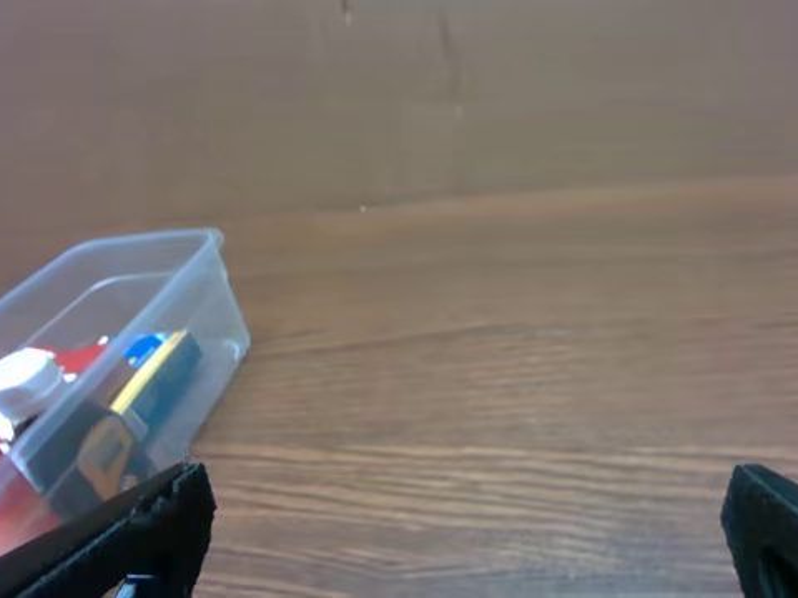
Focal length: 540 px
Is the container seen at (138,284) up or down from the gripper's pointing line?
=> It's down in the gripper's frame.
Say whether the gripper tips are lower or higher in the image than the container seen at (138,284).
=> The gripper tips are lower in the image.
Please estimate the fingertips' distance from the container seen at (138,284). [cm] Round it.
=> It measures 43 cm.
